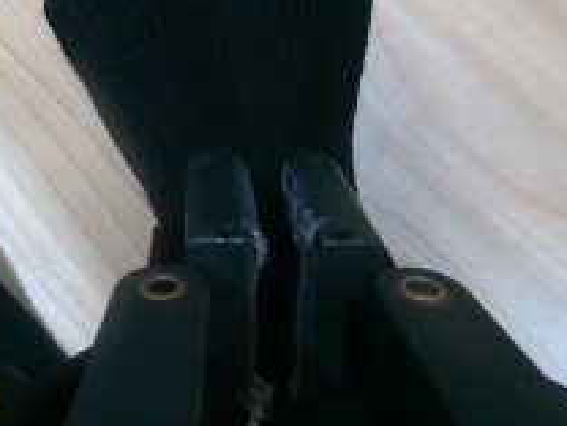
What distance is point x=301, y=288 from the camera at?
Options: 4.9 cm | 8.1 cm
8.1 cm
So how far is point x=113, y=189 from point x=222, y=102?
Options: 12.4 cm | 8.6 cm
8.6 cm
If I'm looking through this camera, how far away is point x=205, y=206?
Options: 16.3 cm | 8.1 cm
8.1 cm
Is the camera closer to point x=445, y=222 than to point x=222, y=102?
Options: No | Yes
No
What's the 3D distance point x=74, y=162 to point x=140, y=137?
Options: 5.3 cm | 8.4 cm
8.4 cm
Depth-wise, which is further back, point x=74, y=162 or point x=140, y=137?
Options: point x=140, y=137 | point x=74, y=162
point x=74, y=162
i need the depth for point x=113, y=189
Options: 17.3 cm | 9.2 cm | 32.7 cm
17.3 cm
